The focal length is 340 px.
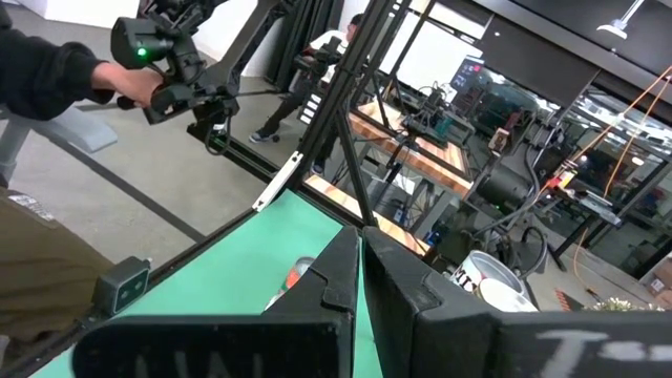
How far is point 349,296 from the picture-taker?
6.5 cm

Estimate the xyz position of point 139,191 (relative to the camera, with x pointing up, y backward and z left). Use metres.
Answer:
(-0.024, -1.865, 1.067)

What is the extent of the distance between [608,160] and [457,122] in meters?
2.67

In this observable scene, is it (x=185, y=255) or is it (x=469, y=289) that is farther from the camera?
(x=185, y=255)

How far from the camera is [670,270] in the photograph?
3977 mm

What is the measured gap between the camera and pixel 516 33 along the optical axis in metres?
3.42

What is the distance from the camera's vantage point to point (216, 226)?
6.268 ft

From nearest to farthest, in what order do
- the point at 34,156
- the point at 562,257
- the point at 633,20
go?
the point at 34,156
the point at 633,20
the point at 562,257

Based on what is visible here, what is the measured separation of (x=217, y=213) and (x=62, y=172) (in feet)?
2.59

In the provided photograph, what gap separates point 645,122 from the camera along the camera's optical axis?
11.312 feet

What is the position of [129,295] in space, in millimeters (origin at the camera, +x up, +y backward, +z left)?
(-119, -372, 224)

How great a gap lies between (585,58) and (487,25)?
1.01 metres

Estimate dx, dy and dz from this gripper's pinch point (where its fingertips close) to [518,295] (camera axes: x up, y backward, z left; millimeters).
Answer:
(-90, -230, -174)

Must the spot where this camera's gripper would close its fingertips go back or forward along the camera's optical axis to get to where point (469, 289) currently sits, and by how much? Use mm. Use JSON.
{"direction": "forward", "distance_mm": 242}

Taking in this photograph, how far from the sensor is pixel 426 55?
3.13 m

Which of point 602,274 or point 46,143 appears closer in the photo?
point 46,143

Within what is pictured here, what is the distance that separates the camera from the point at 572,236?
392.2cm

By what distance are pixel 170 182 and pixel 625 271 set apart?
533.6 cm

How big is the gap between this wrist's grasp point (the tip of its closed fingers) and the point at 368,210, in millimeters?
623

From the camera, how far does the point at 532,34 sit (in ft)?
11.33

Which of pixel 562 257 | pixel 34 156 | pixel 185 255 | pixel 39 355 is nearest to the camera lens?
pixel 39 355

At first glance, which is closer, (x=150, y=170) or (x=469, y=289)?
(x=469, y=289)

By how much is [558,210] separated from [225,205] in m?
3.97

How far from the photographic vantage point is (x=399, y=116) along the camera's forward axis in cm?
217.0

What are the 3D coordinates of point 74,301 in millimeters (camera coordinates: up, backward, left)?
(-192, -566, 435)

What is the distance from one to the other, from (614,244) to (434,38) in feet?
11.65

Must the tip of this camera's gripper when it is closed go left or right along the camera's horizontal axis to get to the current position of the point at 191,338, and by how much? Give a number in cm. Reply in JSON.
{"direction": "left", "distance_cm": 2.5}
